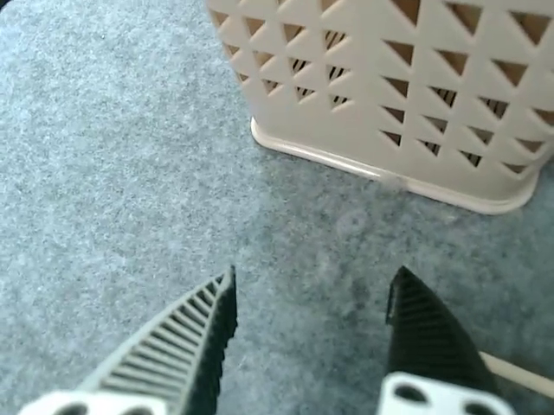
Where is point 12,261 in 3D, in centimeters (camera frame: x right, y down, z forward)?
(-15.0, 3.0, 22.3)

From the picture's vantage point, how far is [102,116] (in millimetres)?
257

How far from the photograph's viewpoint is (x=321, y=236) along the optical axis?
18.8 centimetres

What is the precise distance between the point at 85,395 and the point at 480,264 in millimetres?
155

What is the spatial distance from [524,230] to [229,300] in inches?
5.27

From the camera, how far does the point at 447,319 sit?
97 mm

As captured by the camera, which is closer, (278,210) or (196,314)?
(196,314)

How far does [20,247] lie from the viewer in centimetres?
22.6

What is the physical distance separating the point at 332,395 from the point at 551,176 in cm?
13.7

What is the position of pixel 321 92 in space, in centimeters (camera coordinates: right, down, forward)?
(1.8, -4.7, 15.7)

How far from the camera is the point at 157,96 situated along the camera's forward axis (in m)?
0.254

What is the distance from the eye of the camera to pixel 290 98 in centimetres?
17.0

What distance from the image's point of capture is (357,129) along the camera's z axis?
169 mm

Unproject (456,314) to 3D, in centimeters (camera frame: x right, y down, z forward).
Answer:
(7.4, 4.3, 16.1)

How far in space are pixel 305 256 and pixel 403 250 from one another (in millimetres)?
44

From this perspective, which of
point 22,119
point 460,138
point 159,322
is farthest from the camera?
point 22,119

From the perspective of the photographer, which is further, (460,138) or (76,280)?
(76,280)

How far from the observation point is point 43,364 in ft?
0.629

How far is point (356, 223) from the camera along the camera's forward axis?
7.36 inches

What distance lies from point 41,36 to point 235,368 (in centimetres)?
30.4

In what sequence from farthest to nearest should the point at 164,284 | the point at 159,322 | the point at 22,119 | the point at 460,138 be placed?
1. the point at 22,119
2. the point at 164,284
3. the point at 460,138
4. the point at 159,322

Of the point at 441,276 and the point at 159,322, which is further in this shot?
the point at 441,276

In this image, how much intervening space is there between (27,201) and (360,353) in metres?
0.213
